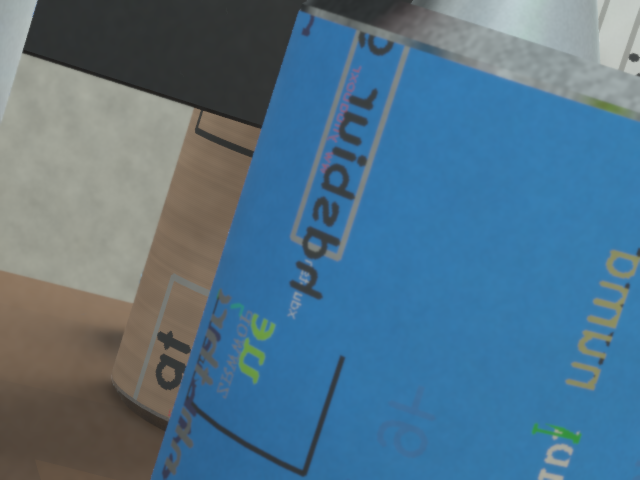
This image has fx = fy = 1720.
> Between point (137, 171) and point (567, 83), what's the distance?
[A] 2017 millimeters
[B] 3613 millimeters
[B]
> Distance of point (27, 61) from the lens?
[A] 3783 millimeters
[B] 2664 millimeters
[A]
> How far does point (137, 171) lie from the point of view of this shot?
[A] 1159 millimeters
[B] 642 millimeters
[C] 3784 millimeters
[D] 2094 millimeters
[C]
